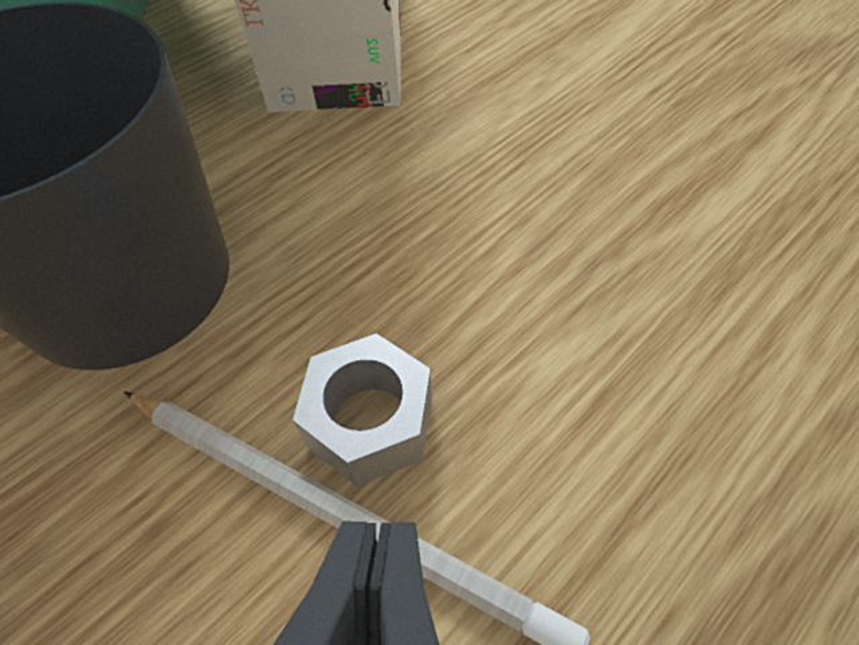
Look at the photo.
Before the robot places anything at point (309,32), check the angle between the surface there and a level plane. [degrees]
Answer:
90
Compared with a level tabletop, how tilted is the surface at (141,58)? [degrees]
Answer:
85
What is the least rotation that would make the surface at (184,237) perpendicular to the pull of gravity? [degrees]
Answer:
85
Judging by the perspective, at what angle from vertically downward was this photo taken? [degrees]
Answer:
35
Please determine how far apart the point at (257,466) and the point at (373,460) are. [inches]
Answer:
1.2
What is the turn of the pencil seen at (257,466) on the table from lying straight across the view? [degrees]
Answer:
28
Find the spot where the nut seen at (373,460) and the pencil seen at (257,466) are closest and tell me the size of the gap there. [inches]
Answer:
0.2
